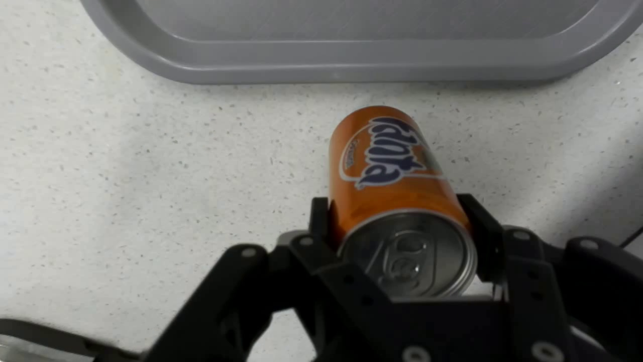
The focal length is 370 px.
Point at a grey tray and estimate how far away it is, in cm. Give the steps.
Position in the image: (208, 41)
Edges: (112, 41), (621, 41)
Span in the image = 621 - 112 = 509 px
Real span ≈ 28.0 cm
Distance = focal length · real span / span in the image = 370 · 28.0 / 509 = 20.4 cm
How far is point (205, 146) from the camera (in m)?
0.254
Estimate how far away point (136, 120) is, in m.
0.242
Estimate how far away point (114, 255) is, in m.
0.306
